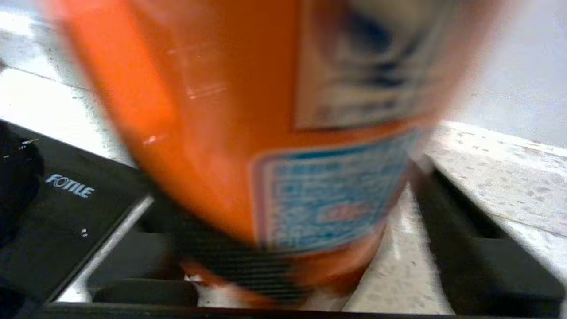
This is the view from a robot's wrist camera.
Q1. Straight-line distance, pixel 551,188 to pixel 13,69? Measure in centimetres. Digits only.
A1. 39.0

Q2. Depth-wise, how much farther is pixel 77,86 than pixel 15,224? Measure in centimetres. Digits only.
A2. 8.6

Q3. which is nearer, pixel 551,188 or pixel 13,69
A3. pixel 551,188

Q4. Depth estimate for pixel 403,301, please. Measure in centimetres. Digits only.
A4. 11.9

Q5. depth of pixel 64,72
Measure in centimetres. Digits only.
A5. 22.0

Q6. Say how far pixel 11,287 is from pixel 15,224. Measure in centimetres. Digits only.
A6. 3.5

